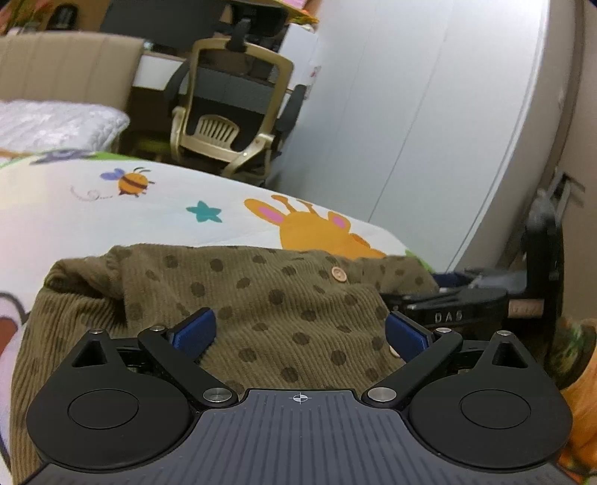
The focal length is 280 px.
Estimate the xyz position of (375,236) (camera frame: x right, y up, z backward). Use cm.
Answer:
(13.0, 1.9, -48.4)

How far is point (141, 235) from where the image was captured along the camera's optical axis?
237mm

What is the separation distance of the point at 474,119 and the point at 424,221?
37.9 cm

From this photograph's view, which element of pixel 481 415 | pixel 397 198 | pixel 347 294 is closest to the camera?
pixel 481 415

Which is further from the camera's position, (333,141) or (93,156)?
(333,141)

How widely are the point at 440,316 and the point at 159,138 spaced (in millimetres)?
1554

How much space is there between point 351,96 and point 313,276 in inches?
47.31

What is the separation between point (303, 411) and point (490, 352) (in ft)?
0.202

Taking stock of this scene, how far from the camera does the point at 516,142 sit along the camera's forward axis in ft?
1.918

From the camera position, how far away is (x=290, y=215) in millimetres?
406

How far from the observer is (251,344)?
0.135 m

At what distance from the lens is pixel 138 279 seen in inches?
4.86

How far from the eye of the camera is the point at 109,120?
2.192ft

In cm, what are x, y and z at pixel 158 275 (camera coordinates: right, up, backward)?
(-7.4, -1.5, -13.3)

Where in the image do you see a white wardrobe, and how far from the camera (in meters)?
(429, 105), 0.816 meters

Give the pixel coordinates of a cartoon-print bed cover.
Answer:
[179,202]

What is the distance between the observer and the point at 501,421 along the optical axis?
4.6 cm

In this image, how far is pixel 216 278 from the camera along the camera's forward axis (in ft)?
0.497

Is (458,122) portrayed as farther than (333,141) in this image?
No
